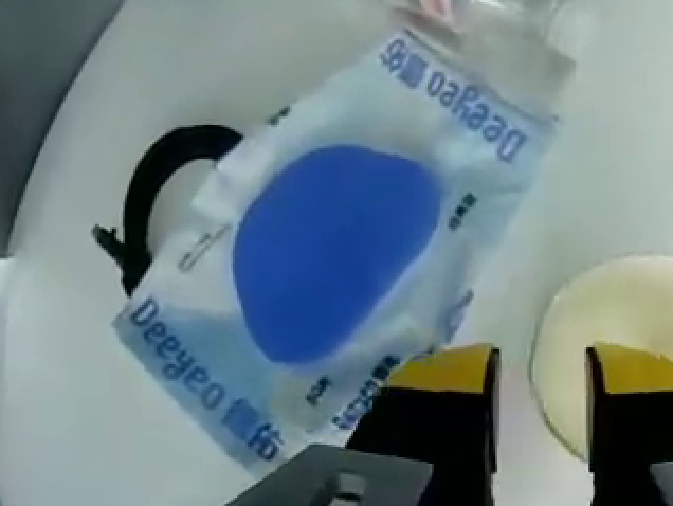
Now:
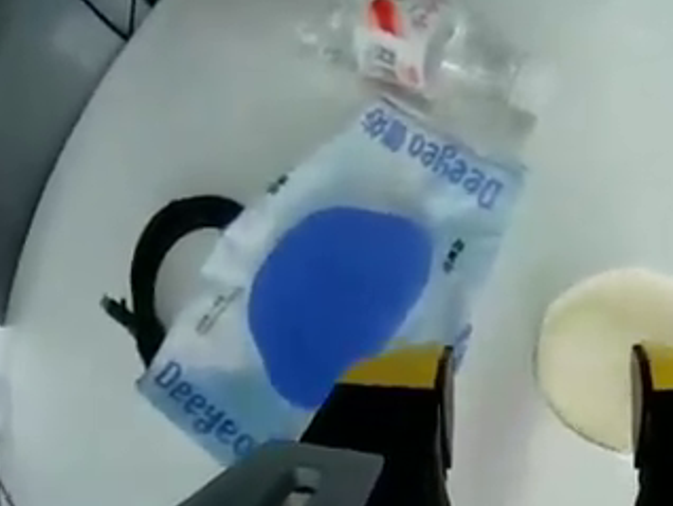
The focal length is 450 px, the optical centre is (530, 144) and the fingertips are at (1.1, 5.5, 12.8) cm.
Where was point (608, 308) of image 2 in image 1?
[637, 297]
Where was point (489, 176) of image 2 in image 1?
[512, 126]
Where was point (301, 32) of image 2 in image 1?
out of view
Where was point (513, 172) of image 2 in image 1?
[540, 123]
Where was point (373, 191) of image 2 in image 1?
[383, 130]
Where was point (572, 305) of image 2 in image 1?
[590, 288]
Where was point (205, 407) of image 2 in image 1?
[177, 352]
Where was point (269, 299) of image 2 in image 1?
[258, 240]
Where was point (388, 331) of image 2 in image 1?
[383, 288]
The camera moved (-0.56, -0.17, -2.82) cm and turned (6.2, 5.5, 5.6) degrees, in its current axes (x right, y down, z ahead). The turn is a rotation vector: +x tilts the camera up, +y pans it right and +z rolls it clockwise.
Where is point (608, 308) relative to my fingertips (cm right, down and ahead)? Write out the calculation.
In image 1: (637, 297)
Lens distortion: small
Corrected for the turn = (637, 297) rotated by (-6.2, -5.5, -5.6) degrees = (613, 340)
Parallax in y = 340 - 308 = 32 px
Pixels from centre = 340 - 144 = 196 px
Depth = (focal length * move down - pixels from centre * move ahead) / parallax = (450 * (-0.17) - 196 * (-2.82)) / 32 = (-76.5 - (-552.72)) / 32 = 476.22 / 32 = 14.9 cm
Right of the camera ~ 2.7 cm
Down from the camera ~ 5.8 cm
Offset = (right, down, depth) - fingertips = (2.7, 5.8, 14.9) - (1.1, 5.5, 12.8) = (1.6, 0.3, 2.1) cm
Between the fingers? no
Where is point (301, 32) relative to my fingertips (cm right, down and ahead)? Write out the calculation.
In image 1: out of view, so can't triangulate
Depth by eye ~ 26.8 cm
Right of the camera ~ -15.5 cm
Down from the camera ~ -7.5 cm
Offset = (right, down, depth) - fingertips = (-15.5, -7.5, 26.8) - (1.1, 5.5, 12.8) = (-16.6, -13.0, 14.0) cm
Between the fingers? no
